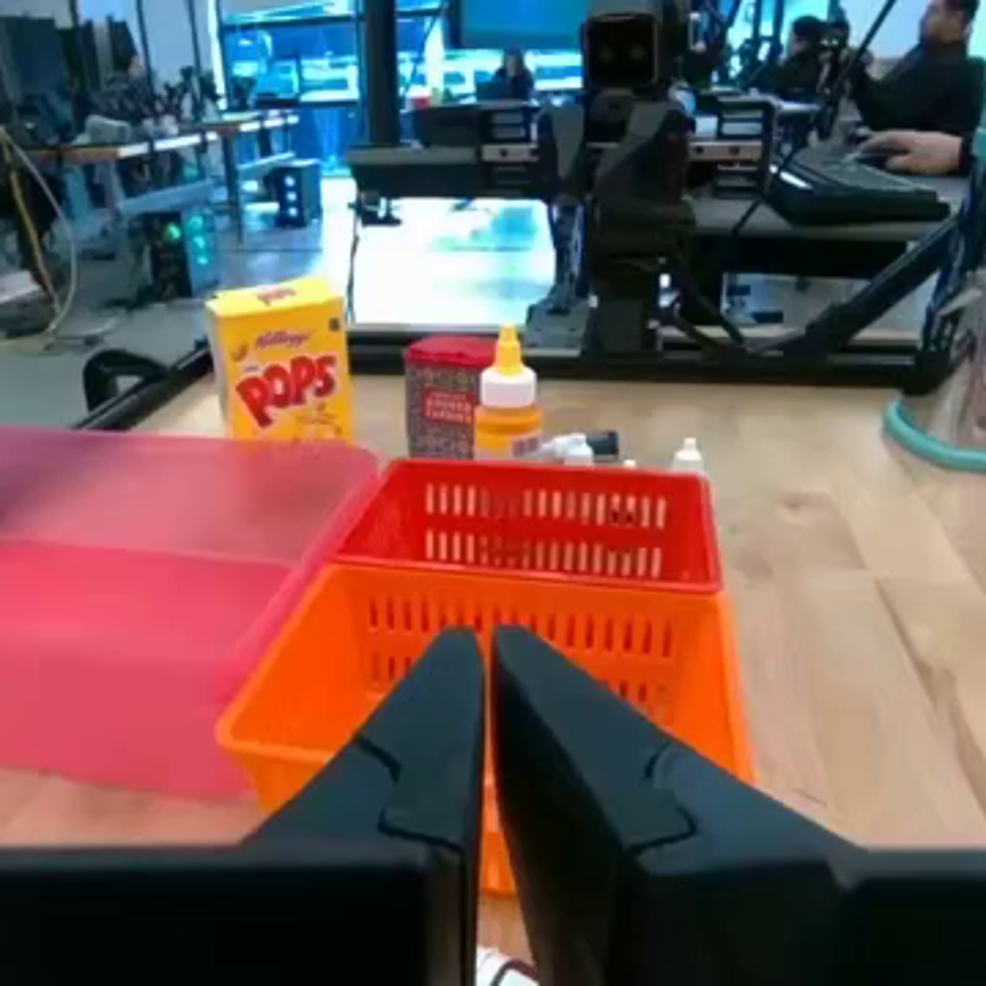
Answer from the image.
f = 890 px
> In this wrist-cam shot, is the orange basket seen at [647, 639] on the left or the right side of the fingers?
right
> Give me the side offset to the pink tray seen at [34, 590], measured from the fingertips. I need it in cm. Digits only. Positive means right.
-19.8
> How far must you still advance to be level with the pink tray? I need it in cm. Digits only.
31.6
> How far must I push the gripper forward so the fingertips line up with the orange basket seen at [647, 639]? I need it in cm. Digits only.
18.9
